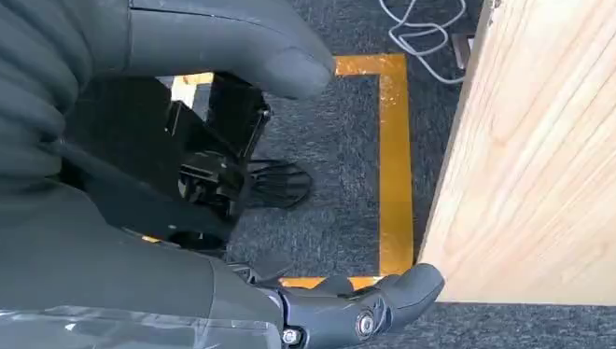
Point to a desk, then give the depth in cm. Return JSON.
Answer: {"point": [613, 135], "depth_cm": 26.3}
